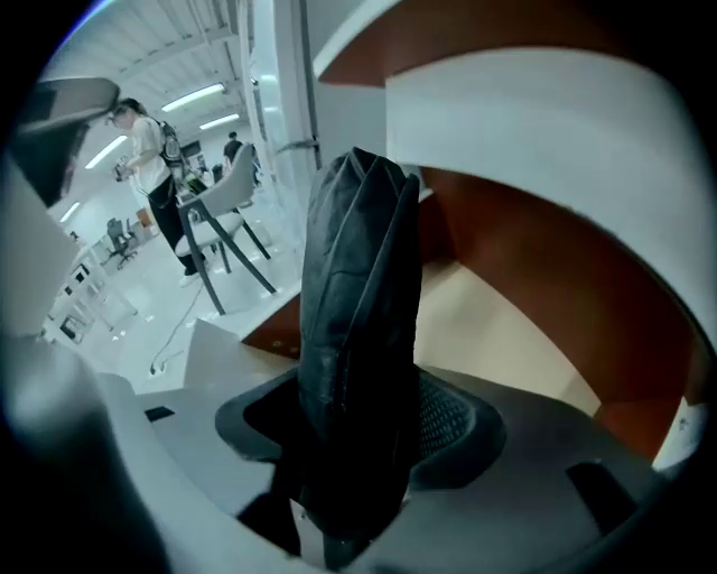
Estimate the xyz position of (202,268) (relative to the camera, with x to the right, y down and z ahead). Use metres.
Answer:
(-0.726, -0.078, 0.618)

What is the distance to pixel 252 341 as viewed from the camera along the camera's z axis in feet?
0.581

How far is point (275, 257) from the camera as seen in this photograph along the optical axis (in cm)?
119.0

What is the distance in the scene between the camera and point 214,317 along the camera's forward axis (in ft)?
2.661

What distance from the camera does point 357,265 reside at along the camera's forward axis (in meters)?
0.064

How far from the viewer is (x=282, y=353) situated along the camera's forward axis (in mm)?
199

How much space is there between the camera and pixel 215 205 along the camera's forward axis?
516 mm

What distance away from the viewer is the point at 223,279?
104.9cm

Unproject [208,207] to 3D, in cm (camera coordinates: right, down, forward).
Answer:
(-58.5, -30.2, 49.8)

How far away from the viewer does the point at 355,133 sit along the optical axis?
267 mm

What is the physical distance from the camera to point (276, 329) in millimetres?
185

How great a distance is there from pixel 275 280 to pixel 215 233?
0.453 metres

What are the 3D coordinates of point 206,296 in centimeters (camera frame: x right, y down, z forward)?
(-105.4, 7.8, 94.0)
